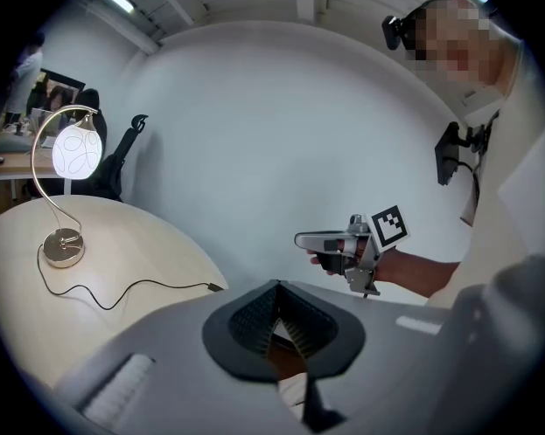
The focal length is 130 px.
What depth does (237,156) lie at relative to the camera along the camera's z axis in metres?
0.799

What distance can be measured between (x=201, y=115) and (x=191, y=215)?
787 mm

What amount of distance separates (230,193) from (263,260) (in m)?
0.492

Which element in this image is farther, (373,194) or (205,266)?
(373,194)

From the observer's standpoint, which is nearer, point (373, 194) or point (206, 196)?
point (373, 194)

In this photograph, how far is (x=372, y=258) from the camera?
18.5cm

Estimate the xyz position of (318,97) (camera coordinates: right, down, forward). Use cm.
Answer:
(29.5, -78.3, 65.1)

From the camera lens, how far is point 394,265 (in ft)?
0.614

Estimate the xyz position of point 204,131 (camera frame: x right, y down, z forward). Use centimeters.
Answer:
(-51.0, -64.0, 82.1)

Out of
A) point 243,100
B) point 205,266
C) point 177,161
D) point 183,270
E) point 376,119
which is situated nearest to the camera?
point 183,270

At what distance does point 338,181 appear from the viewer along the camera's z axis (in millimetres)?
696

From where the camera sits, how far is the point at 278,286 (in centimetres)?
9.9

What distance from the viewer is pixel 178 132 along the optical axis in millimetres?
862

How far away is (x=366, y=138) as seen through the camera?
24.49 inches

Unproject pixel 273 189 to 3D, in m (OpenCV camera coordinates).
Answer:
(0.005, -0.171, 0.779)

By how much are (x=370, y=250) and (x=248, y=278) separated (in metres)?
0.861

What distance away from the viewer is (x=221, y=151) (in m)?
0.814

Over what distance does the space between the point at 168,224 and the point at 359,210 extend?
1056 mm

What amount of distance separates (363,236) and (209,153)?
999mm

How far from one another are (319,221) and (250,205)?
43.0 centimetres

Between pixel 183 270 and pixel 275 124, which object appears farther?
pixel 275 124

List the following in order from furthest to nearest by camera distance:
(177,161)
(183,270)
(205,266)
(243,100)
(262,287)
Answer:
(177,161), (243,100), (205,266), (183,270), (262,287)

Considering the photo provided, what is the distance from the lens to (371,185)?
652mm
